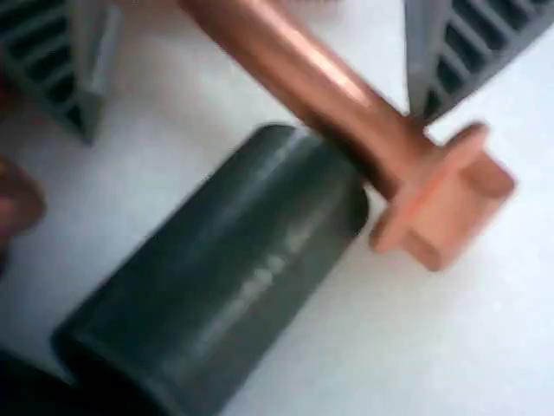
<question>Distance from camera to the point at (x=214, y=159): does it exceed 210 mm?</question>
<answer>No</answer>
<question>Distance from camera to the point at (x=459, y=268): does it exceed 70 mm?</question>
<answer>Yes</answer>
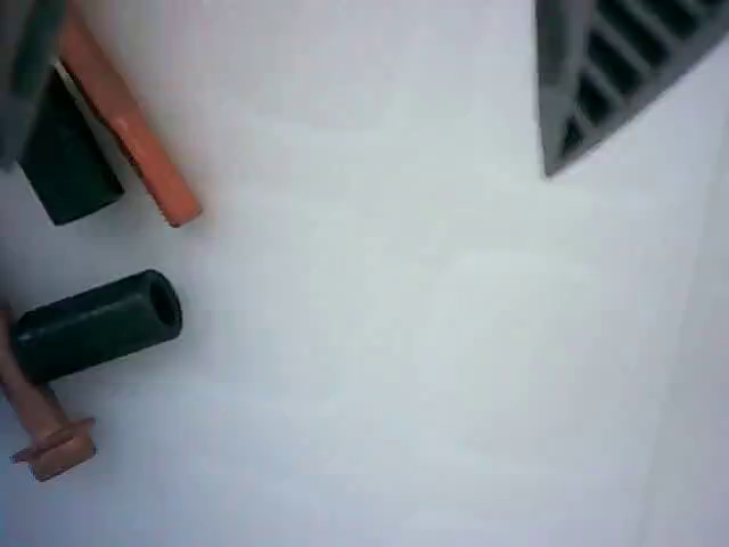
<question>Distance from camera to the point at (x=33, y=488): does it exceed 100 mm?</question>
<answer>Yes</answer>
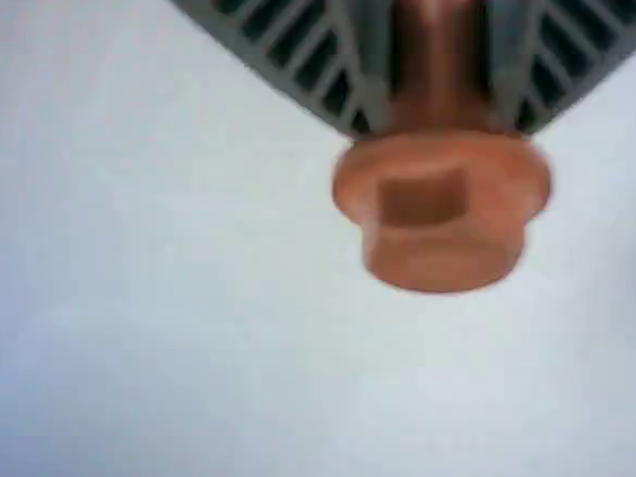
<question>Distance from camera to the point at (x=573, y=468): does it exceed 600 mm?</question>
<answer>No</answer>
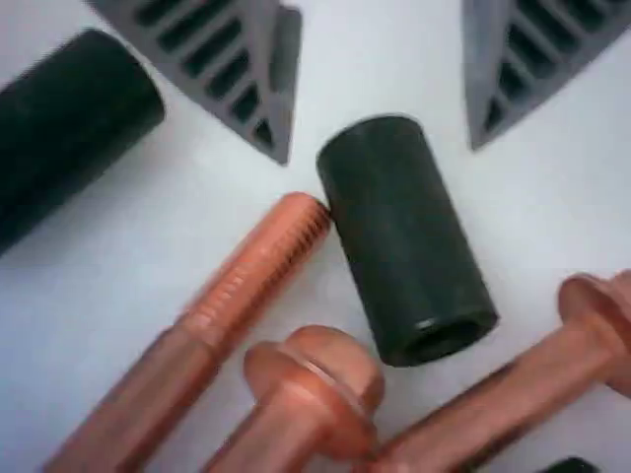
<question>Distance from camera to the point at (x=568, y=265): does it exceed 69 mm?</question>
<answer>Yes</answer>
